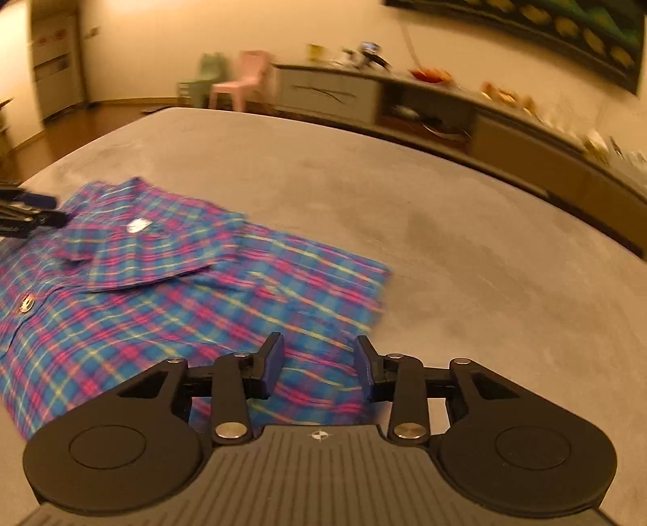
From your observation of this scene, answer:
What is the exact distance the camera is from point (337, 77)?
134.5 cm

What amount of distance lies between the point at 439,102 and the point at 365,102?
40.1 centimetres

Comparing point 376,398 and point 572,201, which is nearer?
point 376,398

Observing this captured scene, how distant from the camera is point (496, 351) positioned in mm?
176

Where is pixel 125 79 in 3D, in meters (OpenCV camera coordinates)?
(-2.553, -2.540, 2.690)

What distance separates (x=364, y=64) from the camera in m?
1.339

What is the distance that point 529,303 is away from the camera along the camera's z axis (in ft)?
0.680

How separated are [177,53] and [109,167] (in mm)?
2854

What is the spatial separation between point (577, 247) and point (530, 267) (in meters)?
0.116

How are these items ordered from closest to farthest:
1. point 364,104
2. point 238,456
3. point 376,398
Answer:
point 238,456 → point 376,398 → point 364,104

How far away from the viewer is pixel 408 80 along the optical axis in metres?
1.235

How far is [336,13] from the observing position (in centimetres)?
136.8

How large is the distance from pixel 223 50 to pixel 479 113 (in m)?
2.071

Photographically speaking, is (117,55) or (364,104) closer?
(364,104)

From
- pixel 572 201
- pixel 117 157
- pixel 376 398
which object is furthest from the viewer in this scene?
pixel 572 201

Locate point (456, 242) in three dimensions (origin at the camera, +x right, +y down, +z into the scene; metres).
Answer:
(0.121, -0.031, 0.258)

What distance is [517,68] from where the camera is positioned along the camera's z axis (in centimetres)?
105.5

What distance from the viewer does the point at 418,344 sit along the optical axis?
0.590 ft

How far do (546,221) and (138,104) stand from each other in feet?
13.386

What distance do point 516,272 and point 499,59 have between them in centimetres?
159.2

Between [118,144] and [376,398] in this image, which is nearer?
[376,398]

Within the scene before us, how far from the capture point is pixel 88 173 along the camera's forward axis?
0.355 metres

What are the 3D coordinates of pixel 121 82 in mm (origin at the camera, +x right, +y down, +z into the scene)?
(-2700, -2584, 2773)
